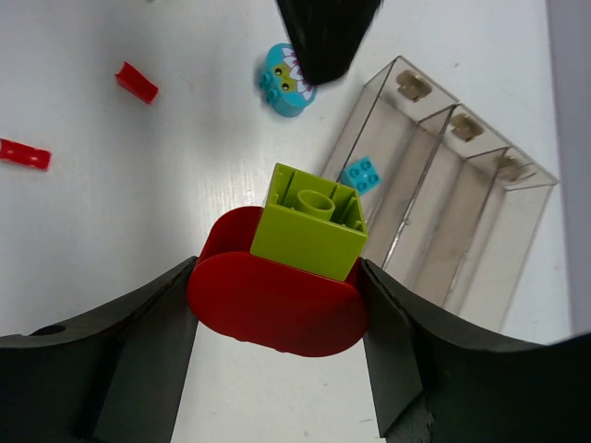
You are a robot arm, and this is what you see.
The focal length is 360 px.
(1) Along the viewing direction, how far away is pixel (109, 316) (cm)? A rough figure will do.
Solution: Roughly 9 cm from the viewpoint.
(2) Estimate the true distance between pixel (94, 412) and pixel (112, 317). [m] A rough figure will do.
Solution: I get 0.02 m.
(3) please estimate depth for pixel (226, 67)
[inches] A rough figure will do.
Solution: Pixel (226, 67) sits about 14 in away.
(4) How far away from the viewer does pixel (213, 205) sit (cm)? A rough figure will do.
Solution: The depth is 35 cm.
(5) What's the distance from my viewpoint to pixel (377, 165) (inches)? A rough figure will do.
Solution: It's about 16 in away.
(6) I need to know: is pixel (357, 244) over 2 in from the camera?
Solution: Yes.
